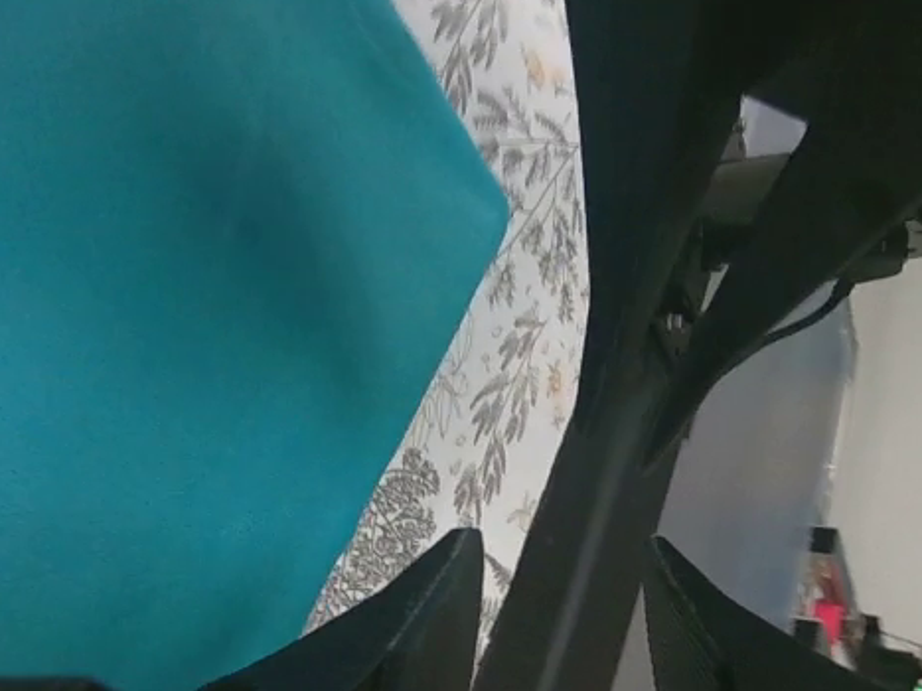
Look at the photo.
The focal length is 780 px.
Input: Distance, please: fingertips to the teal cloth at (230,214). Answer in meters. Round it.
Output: The separation between the fingertips and the teal cloth at (230,214) measures 0.11 meters.
